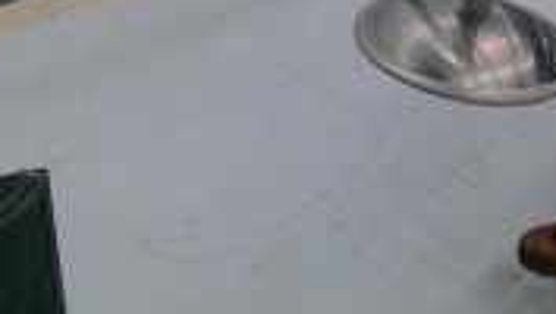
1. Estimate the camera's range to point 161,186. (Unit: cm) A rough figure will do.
Roughly 32 centimeters from the viewpoint.
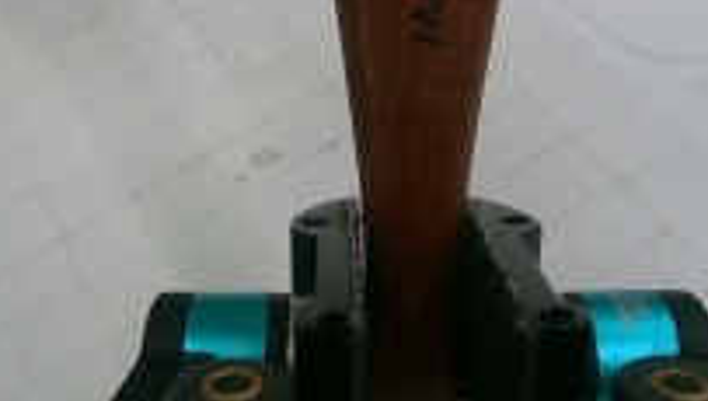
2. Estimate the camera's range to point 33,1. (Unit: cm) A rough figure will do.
Roughly 28 centimeters from the viewpoint.
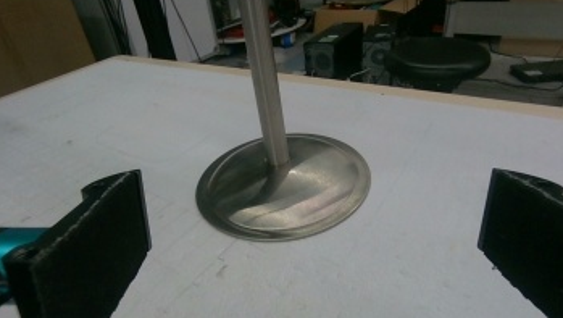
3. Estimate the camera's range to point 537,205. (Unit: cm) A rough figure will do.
Roughly 7 centimeters from the viewpoint.
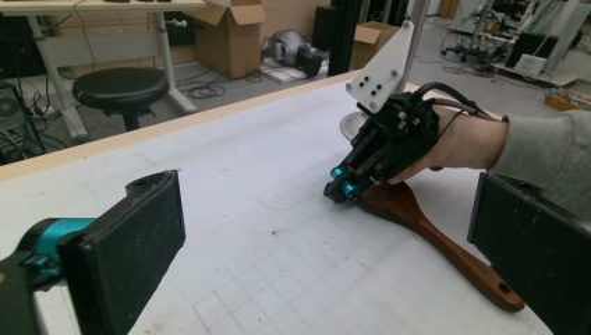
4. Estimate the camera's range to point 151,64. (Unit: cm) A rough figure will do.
Roughly 210 centimeters from the viewpoint.
